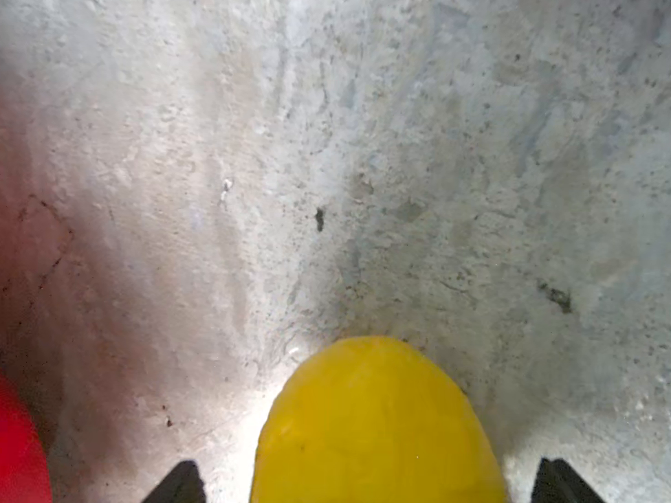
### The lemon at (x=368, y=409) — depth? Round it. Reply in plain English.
The lemon at (x=368, y=409) lies at roughly 8cm from the camera.

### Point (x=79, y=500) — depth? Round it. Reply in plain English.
Point (x=79, y=500) lies at roughly 16cm from the camera.

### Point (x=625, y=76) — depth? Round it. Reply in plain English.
Point (x=625, y=76) lies at roughly 9cm from the camera.

